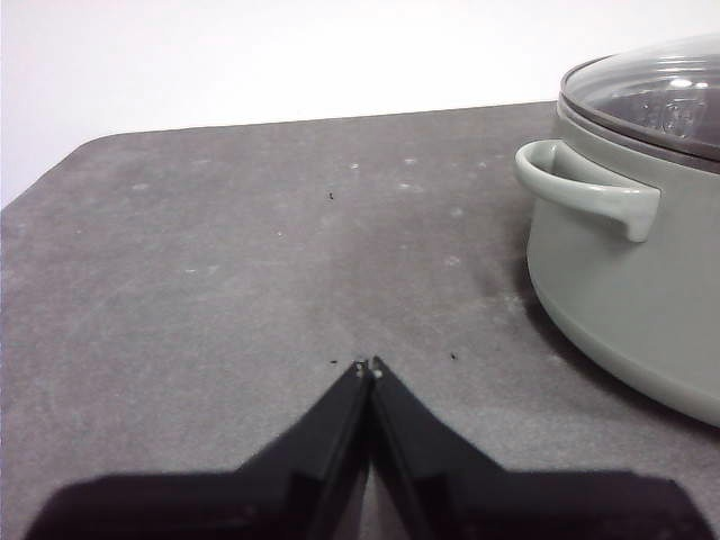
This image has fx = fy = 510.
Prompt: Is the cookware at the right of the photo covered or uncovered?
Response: Covered

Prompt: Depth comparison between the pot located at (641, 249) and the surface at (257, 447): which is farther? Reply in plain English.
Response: That would be the surface at (257, 447).

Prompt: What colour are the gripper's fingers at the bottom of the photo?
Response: Black

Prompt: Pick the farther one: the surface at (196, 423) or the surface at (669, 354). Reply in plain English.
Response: The surface at (196, 423) is farther.

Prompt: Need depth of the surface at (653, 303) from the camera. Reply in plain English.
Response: 22.9 centimeters, roughly.

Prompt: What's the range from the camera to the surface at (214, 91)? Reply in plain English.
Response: Close to 71.3 centimeters.

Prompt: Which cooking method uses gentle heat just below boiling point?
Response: Simmering

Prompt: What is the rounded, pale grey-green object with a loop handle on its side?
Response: A pot

